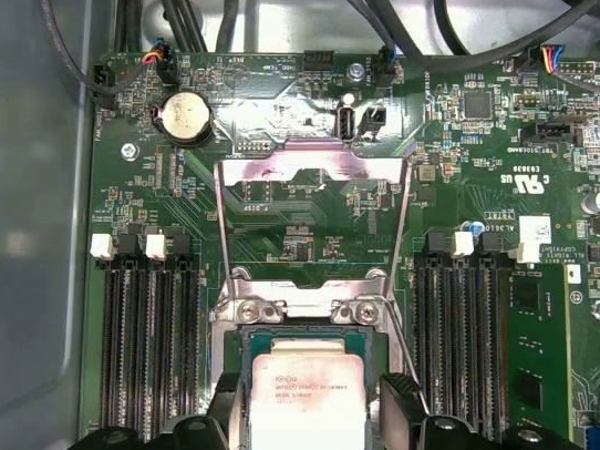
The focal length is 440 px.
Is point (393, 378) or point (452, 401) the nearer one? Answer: point (393, 378)
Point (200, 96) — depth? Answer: 7.0 inches
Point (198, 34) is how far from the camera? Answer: 7.8 inches
